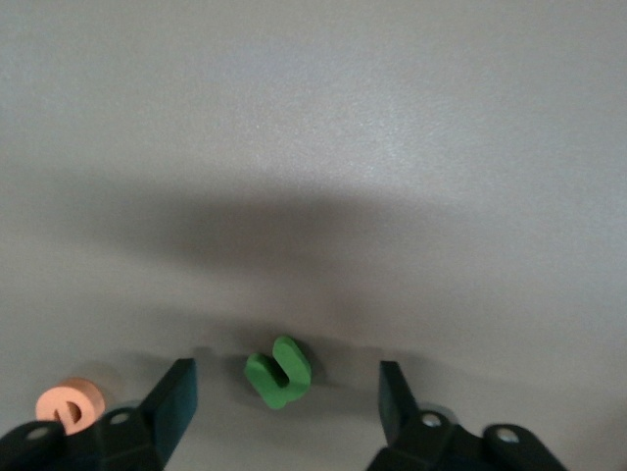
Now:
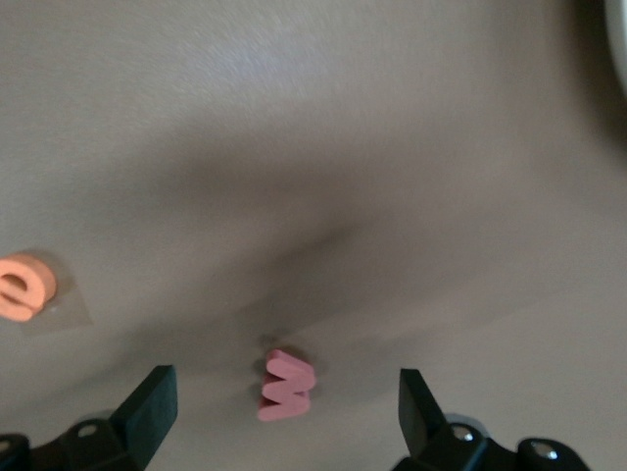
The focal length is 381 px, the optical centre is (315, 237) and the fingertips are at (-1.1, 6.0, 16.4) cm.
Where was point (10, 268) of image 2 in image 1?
[67, 395]
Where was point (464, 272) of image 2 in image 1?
out of view
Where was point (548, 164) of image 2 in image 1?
out of view
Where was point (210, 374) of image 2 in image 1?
out of view
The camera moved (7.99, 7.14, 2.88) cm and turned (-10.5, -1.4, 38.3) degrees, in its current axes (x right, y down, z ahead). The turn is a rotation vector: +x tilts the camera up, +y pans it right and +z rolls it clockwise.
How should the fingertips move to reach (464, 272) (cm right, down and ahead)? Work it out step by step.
Same point in image 1: out of view, so can't triangulate
Estimated depth ≈ 17.7 cm
Right of the camera = (x - centre x) * depth / focal length = (464 - 315) * 17.7 / 381 = 6.9 cm
Down from the camera = (y - centre y) * depth / focal length = (272 - 237) * 17.7 / 381 = 1.6 cm
Offset = (right, down, depth) - fingertips = (6.9, 1.6, 17.7) - (-1.1, 6.0, 16.4) = (8.0, -4.4, 1.3) cm
Would closing now pinch that exact spot? no
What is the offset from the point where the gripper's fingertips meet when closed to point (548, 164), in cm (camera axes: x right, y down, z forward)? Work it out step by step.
Same point in image 1: out of view, so can't triangulate
Estimated depth ≈ 16.5 cm
Right of the camera = (x - centre x) * depth / focal length = (548 - 315) * 16.5 / 381 = 10.1 cm
Down from the camera = (y - centre y) * depth / focal length = (164 - 237) * 16.5 / 381 = -3.2 cm
Offset = (right, down, depth) - fingertips = (10.1, -3.2, 16.5) - (-1.1, 6.0, 16.4) = (11.2, -9.2, 0.1) cm
Would closing now pinch that exact spot? no
